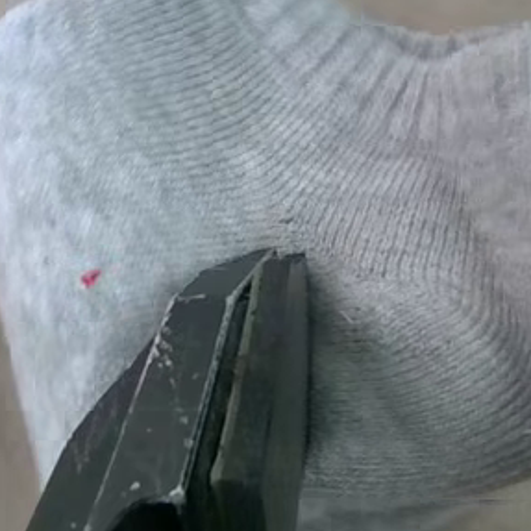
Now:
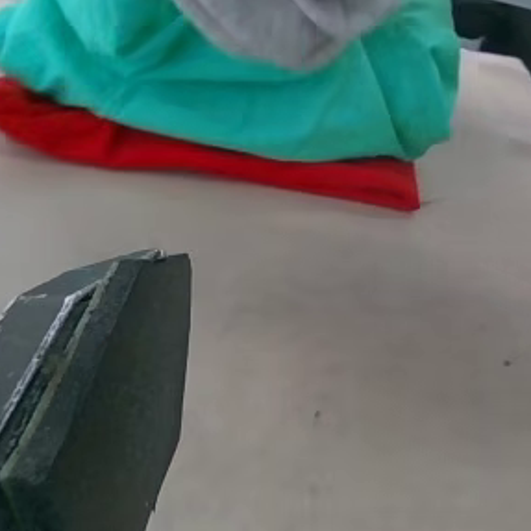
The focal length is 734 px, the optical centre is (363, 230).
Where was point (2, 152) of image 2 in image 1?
out of view
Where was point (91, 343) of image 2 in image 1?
on the gripper
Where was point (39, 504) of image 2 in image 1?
on the gripper
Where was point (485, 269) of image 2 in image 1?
out of view
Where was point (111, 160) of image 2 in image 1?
out of view
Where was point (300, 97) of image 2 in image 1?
out of view
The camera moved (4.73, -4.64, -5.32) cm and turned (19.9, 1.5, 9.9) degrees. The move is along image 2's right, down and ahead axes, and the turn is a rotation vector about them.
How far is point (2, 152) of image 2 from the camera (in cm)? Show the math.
Match in image 1: out of view, so can't triangulate
Estimated depth ≈ 34.7 cm
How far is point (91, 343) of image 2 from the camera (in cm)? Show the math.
Match in image 1: it moves with the camera, so can't triangulate
Estimated depth ≈ 6.8 cm
